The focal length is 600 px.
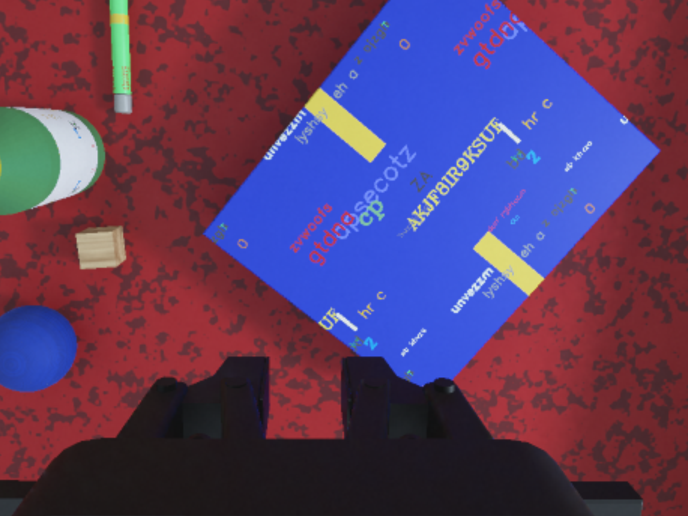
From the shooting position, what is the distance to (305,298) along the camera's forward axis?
37.5 cm

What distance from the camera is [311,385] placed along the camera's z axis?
0.443 m

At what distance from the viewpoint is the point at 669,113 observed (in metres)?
0.419

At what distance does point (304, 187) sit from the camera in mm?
360

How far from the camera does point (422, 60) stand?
0.349 metres

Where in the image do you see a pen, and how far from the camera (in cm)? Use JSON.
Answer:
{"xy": [119, 20], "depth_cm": 36.8}

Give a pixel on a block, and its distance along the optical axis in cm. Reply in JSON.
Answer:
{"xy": [101, 247], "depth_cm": 38.6}

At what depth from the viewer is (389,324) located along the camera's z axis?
1.256ft

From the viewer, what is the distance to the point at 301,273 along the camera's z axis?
371mm

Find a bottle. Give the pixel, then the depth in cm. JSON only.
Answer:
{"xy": [14, 158], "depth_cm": 28.9}

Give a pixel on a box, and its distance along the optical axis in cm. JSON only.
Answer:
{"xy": [431, 178], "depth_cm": 36.5}

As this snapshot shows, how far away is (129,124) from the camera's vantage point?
0.393 m

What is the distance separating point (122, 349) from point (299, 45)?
0.244 m

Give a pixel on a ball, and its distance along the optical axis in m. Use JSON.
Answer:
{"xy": [29, 348], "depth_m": 0.366}

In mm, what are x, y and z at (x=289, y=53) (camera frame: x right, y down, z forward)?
(-36, -134, 391)

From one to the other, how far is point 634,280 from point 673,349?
6.3 cm

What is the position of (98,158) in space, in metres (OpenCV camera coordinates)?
(-0.160, -0.064, 0.383)
